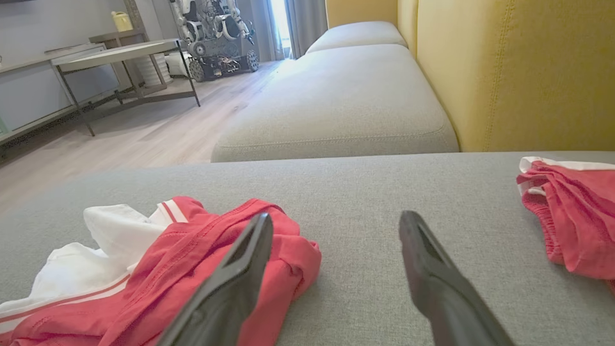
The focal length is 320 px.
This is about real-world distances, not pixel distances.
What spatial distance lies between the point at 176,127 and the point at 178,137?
0.646 ft

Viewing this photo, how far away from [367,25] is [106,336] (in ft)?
8.090

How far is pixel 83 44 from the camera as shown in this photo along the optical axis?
268.9cm

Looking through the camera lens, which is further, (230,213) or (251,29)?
(251,29)

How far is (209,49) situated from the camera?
3.439 meters

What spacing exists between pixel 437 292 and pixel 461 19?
29.60 inches

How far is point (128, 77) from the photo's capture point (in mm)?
2933

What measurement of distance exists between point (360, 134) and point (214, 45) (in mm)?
3231

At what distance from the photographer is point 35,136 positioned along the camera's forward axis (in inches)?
96.63

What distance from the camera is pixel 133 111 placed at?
269.0cm

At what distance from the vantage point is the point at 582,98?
1.604 feet

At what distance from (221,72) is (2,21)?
5.481 ft

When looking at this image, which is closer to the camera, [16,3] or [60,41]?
[16,3]

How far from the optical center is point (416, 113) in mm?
699

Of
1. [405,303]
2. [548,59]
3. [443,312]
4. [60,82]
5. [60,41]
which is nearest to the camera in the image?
[443,312]

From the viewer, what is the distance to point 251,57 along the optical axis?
11.523 ft

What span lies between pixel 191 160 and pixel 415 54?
3.920 feet

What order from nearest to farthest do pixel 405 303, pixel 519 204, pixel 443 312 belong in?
pixel 443 312 → pixel 405 303 → pixel 519 204

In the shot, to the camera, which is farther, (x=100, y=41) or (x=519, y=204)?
(x=100, y=41)

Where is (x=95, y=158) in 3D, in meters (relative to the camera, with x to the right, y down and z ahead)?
(-1.172, -0.077, 1.821)

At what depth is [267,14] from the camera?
370.6cm

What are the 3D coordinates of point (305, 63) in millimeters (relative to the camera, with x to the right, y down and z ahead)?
(-6, -454, 1349)

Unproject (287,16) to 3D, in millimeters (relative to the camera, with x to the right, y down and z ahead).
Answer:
(-220, -1763, 3722)
